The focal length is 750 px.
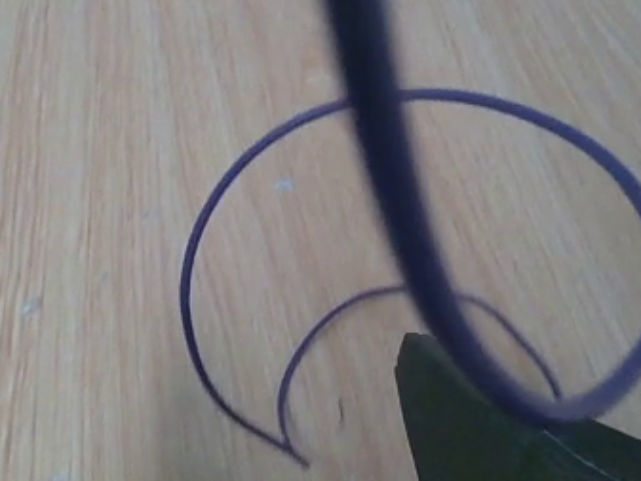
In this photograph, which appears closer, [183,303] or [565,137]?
[183,303]

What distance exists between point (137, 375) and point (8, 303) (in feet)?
0.163

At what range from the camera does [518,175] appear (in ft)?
0.904

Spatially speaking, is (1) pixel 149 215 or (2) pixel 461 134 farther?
(2) pixel 461 134

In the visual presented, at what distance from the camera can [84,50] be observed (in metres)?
0.295

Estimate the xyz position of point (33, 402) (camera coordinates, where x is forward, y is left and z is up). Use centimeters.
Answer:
(20.8, 8.4, -4.7)

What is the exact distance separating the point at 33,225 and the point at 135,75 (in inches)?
3.12

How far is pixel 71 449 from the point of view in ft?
0.660

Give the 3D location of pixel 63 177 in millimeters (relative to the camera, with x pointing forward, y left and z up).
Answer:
(256, 91, 22)

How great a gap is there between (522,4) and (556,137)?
0.076 meters

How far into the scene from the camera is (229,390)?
0.217m

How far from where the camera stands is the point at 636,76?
12.27 inches

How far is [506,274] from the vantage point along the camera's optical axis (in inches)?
9.85

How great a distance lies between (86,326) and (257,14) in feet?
0.520

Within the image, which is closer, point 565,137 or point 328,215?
point 328,215

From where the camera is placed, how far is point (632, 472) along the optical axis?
0.083 meters

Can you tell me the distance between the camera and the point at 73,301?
0.229 meters

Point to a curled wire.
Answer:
(187, 267)
